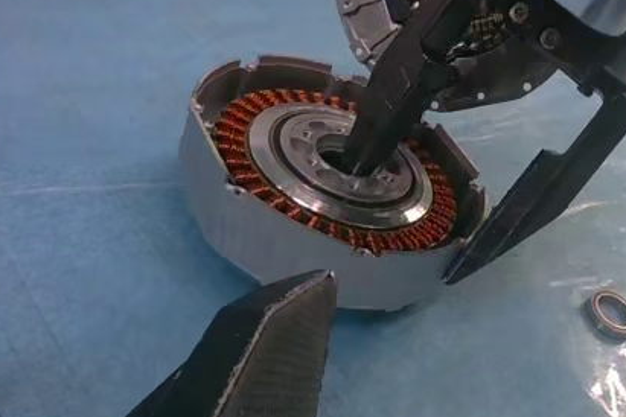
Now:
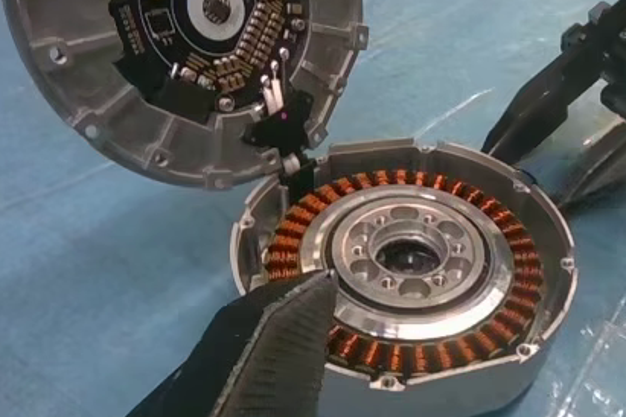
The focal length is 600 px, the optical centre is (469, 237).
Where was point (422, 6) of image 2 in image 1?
[547, 100]
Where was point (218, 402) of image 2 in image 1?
on the gripper
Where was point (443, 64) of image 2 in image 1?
hidden
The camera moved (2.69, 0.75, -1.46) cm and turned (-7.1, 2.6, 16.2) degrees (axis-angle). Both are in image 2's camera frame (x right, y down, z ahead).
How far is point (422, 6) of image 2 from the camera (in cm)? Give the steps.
In image 1: (547, 100)
Lens distortion: small
Without the rotation = (547, 100) rotated by (7.1, -2.6, -16.2) degrees = (469, 7)
Shift in x = 469 − 422 = 47 px
Pixels from centre = 469 − 469 = 0 px
Depth = (focal length × move right − pixels from centre × move ahead) / shift = (600 × 2.69 − 0 × (-1.46)) / 47 = (1614 − 0) / 47 = 1614 / 47 = 34.3 cm
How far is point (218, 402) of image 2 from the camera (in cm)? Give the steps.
In image 1: it moves with the camera, so can't triangulate
Depth by eye ≈ 6.4 cm
